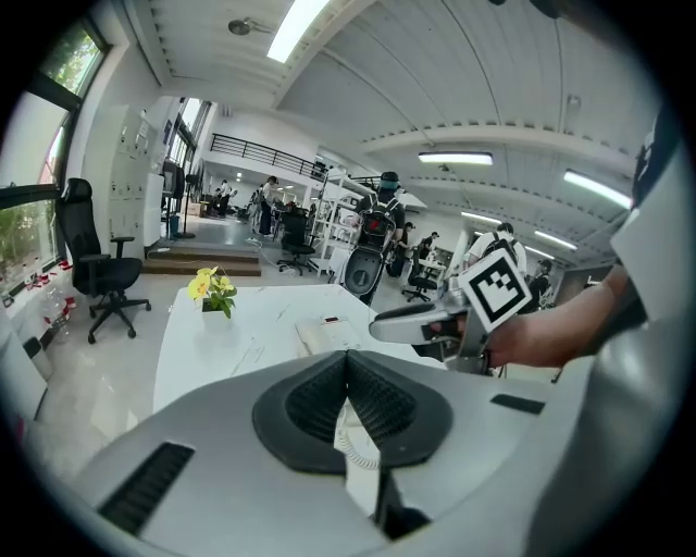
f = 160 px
### Tell which is farther away: the point at <367, 330> or the point at <342, 251>.
Options: the point at <367, 330> | the point at <342, 251>
the point at <342, 251>

### Is the point at <384, 124> nearer than 5 ft to the camera or not?
Options: No | Yes
No

### For the point at <426, 203> and the point at <225, 265>, which is farther from the camera?
Options: the point at <426, 203> | the point at <225, 265>
the point at <426, 203>

